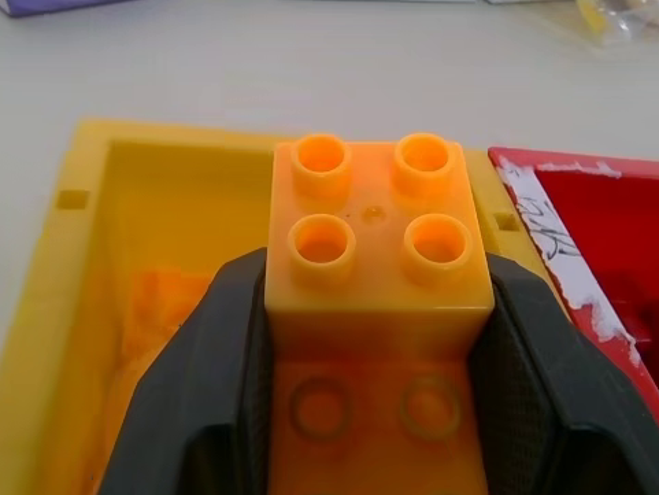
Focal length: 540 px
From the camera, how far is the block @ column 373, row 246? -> In camera coordinates, the block @ column 373, row 246 has a depth of 0.08 metres.
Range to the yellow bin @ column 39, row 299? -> The distance from the camera to the yellow bin @ column 39, row 299 is 0.11 metres.
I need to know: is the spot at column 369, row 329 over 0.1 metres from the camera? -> no
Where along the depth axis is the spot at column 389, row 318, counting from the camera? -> The spot at column 389, row 318 is at a depth of 0.08 metres.
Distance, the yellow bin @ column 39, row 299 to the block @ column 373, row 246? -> Taking depth into account, the yellow bin @ column 39, row 299 and the block @ column 373, row 246 are 0.07 metres apart.
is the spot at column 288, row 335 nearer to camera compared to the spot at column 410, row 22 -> yes
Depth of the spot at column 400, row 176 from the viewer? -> The camera's distance to the spot at column 400, row 176 comes out to 0.08 metres.
